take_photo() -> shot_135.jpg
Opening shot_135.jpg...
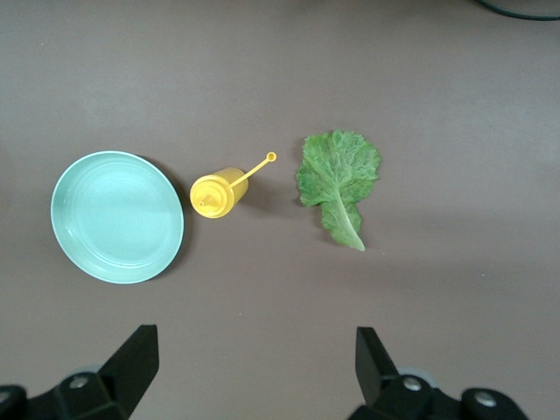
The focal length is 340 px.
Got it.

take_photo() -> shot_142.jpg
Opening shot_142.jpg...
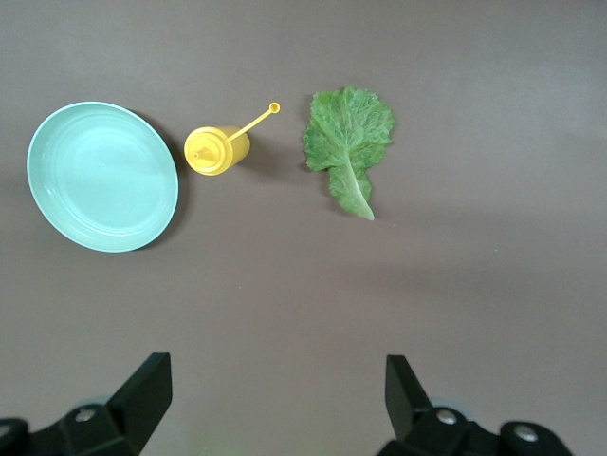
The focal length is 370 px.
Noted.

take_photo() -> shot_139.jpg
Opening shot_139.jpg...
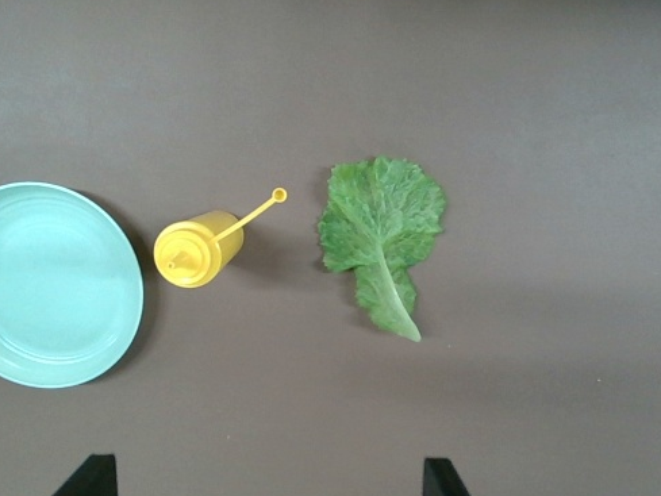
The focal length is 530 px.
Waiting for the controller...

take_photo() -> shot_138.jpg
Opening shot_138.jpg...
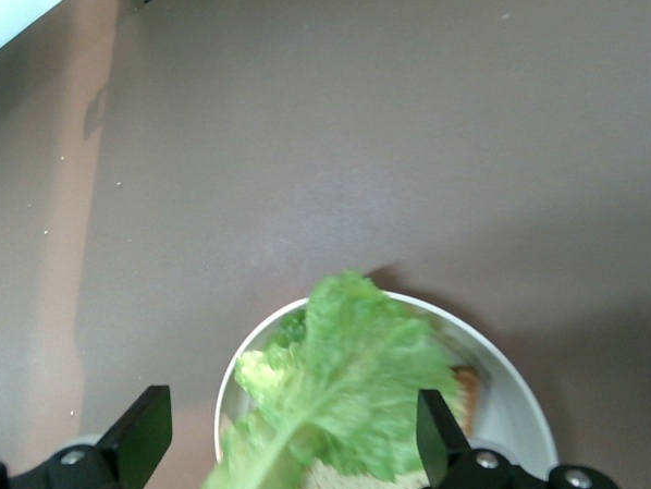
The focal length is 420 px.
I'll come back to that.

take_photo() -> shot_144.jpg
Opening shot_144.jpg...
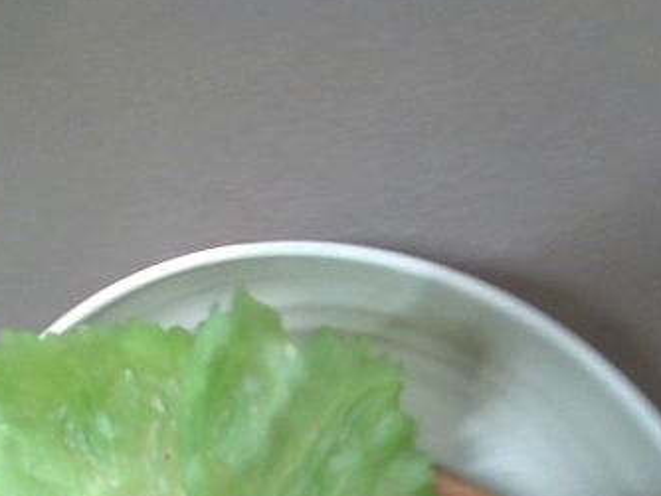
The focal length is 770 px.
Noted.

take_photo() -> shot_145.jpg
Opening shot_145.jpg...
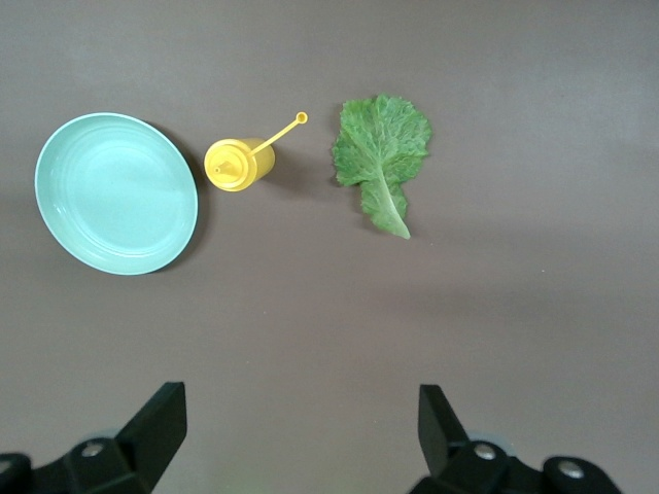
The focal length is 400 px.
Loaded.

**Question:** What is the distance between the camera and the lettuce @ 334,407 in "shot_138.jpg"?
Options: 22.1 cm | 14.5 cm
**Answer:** 22.1 cm

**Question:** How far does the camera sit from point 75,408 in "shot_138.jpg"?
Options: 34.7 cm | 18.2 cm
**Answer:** 34.7 cm

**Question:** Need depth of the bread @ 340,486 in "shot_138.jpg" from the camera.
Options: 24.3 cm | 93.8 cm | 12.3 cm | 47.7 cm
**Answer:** 24.3 cm

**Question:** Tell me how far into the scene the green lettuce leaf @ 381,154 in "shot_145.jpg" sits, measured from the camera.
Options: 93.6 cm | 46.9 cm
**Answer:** 46.9 cm

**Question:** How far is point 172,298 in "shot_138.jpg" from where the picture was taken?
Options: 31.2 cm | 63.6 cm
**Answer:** 31.2 cm

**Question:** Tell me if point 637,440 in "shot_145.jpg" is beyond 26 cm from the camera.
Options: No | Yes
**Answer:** Yes

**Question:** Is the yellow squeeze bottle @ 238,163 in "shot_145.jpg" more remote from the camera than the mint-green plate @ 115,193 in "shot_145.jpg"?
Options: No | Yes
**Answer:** No

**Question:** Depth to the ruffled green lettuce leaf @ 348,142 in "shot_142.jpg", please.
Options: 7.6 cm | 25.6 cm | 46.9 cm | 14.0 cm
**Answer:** 46.9 cm

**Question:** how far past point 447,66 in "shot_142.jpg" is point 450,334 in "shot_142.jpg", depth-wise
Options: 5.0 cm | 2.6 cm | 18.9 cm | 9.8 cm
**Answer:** 9.8 cm

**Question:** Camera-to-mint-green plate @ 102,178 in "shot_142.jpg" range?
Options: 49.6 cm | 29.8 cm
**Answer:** 49.6 cm

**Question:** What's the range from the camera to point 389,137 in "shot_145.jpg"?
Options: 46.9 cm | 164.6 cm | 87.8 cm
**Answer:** 46.9 cm

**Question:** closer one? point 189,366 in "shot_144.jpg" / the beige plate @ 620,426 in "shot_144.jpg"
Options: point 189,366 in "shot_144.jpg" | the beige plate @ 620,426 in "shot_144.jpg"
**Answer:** point 189,366 in "shot_144.jpg"

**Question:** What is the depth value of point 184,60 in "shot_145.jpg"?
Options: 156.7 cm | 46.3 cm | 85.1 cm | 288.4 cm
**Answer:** 46.3 cm

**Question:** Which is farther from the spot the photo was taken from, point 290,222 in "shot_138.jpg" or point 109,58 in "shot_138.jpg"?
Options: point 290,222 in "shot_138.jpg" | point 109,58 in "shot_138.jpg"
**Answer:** point 109,58 in "shot_138.jpg"

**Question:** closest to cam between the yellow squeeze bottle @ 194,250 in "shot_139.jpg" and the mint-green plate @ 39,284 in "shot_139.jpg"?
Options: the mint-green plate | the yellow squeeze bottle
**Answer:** the yellow squeeze bottle

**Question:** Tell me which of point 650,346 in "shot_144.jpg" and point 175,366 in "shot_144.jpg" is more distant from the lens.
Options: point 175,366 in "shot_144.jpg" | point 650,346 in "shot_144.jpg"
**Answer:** point 650,346 in "shot_144.jpg"

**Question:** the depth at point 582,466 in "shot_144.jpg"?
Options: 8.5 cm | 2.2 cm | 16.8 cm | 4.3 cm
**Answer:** 16.8 cm

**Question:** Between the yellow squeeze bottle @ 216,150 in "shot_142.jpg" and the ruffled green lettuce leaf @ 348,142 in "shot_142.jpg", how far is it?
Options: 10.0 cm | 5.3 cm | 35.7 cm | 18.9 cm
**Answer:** 18.9 cm

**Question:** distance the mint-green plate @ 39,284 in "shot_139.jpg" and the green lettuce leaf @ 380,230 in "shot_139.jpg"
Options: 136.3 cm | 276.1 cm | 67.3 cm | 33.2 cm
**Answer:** 33.2 cm

